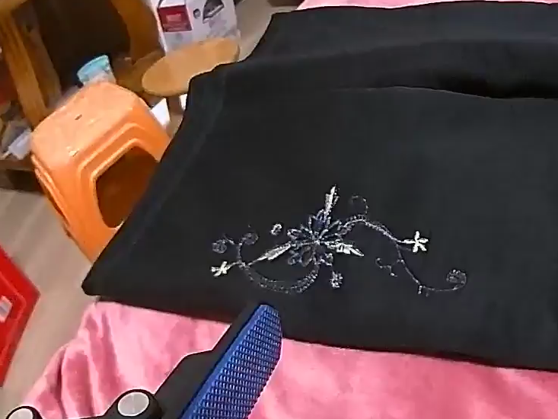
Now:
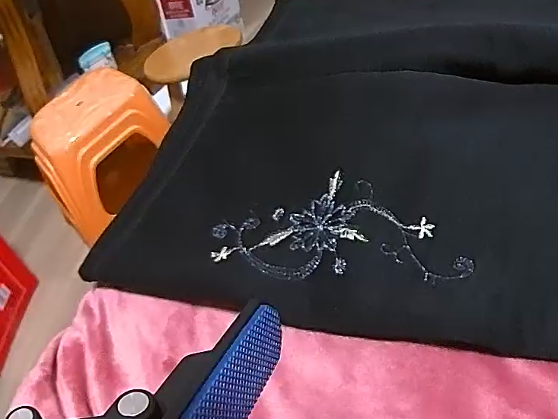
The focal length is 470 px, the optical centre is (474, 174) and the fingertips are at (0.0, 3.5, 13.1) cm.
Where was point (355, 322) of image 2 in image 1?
[351, 334]
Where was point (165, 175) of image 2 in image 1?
[165, 190]
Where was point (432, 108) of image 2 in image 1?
[426, 123]
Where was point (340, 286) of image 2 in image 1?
[337, 299]
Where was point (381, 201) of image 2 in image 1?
[376, 216]
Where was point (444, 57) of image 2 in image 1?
[437, 72]
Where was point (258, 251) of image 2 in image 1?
[257, 266]
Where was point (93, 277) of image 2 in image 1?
[95, 291]
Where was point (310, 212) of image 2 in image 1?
[307, 227]
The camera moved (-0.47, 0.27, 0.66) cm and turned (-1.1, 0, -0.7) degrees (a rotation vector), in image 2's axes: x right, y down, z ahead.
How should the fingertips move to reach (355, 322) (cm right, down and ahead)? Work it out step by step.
Match in image 1: (351, 334)
Lens distortion: too large to triangulate
Depth by eye ≈ 22.5 cm
Right of the camera ≈ -6.1 cm
Down from the camera ≈ 7.5 cm
Offset = (right, down, depth) - fingertips = (-6.1, 7.5, 22.5) - (0.0, 3.5, 13.1) = (-6.1, 4.0, 9.4) cm
Between the fingers? no
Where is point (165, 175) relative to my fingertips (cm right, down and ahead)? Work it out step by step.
Match in image 1: (165, 190)
Lens distortion: too large to triangulate
Depth by eye ≈ 28.2 cm
Right of the camera ≈ -22.0 cm
Down from the camera ≈ 0.1 cm
Offset = (right, down, depth) - fingertips = (-22.0, 0.1, 28.2) - (0.0, 3.5, 13.1) = (-22.0, -3.4, 15.1) cm
Between the fingers? no
